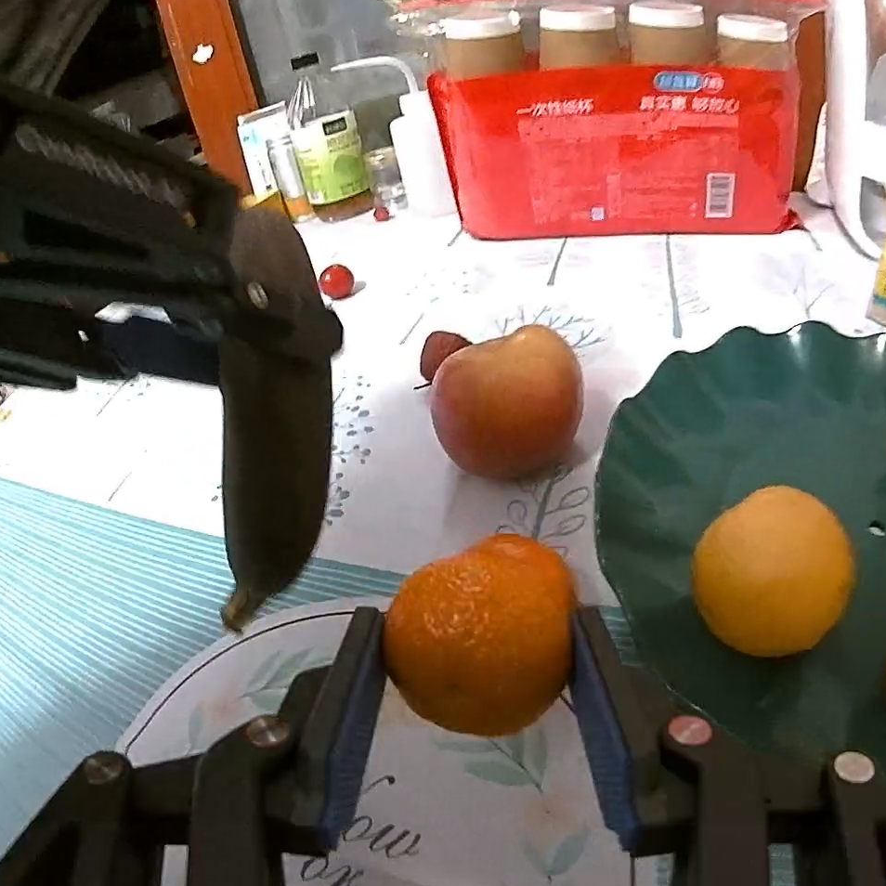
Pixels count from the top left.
<question>Suppose the robot wants the green scalloped plate near (800, 382) to leave its view as fast as possible. Should it rotate the camera right or left?</question>
<answer>left</answer>
<question>Does reaching the orange mandarin near (481, 634) with the camera take a longer move than reaching the apple?</question>
<answer>no</answer>
<question>Would rotating the camera to the right push the green scalloped plate near (800, 382) further from the centre of view?</question>
<answer>no</answer>
<question>If both were the same real size, which would look smaller in the photo: the apple or the orange mandarin near (481, 634)?</question>
<answer>the apple</answer>
